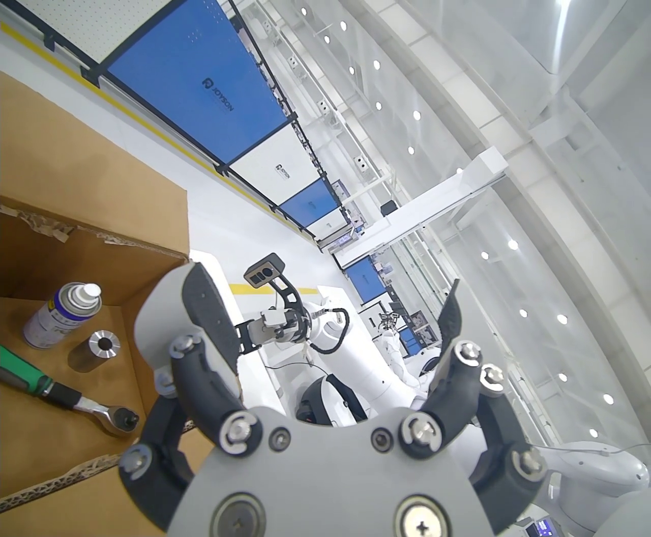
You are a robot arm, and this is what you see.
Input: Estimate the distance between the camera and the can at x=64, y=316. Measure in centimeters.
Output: 24.2 cm
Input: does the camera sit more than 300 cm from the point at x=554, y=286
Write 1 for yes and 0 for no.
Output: 1
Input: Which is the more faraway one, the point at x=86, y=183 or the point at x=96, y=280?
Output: The point at x=96, y=280
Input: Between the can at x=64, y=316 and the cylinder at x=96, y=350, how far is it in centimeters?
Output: 6.7 cm
